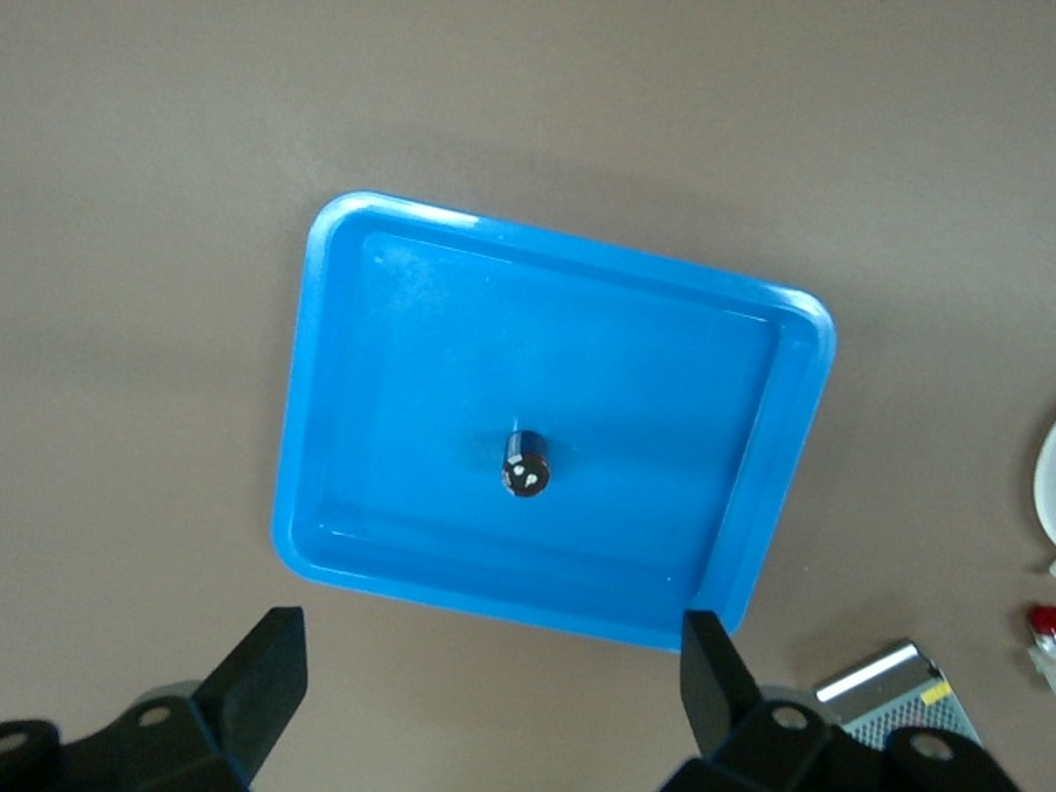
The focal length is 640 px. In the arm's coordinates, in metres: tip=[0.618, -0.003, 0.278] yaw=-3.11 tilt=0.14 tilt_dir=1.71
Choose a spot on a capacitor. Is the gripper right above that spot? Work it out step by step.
Capacitor: at (527, 462)
Where the gripper would land: (511, 402)
Error right in the image ≈ 0.010 m
Error up in the image ≈ -0.027 m
Image right, in the arm's axes = (cos(yaw), sin(yaw)) = (cos(-3.11), sin(-3.11)) = (-1.000, -0.032)
Image up, in the arm's axes = (-sin(yaw), cos(yaw)) = (0.032, -1.000)
Move = error right × image right + error up × image up = 0.010 × (-1.000, -0.032) + (-0.027) × (0.032, -1.000) = (-0.011, 0.027) m
New position = tip + move = (0.618, -0.003) + (-0.011, 0.027) = (0.607, 0.024) m
Distance to move = √((-0.011)² + 0.027²) = 0.029 m
Lined up (within 0.02 m)? 0.029 ≥ 0.02, so no
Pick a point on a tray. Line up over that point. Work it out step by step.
Tray: at (381, 264)
Where the gripper would land: (511, 402)
Error right in the image ≈ -0.080 m
Error up in the image ≈ 0.095 m
Image right, in the arm's axes = (cos(yaw), sin(yaw)) = (cos(-3.11), sin(-3.11)) = (-1.000, -0.032)
Image up, in the arm's axes = (-sin(yaw), cos(yaw)) = (0.032, -1.000)
Move = error right × image right + error up × image up = -0.080 × (-1.000, -0.032) + 0.095 × (0.032, -1.000) = (0.083, -0.092) m
New position = tip + move = (0.618, -0.003) + (0.083, -0.092) = (0.701, -0.095) m
Distance to move = √(0.083² + (-0.092)²) = 0.124 m
Lined up already (within 0.02 m)? 0.124 ≥ 0.02, so no
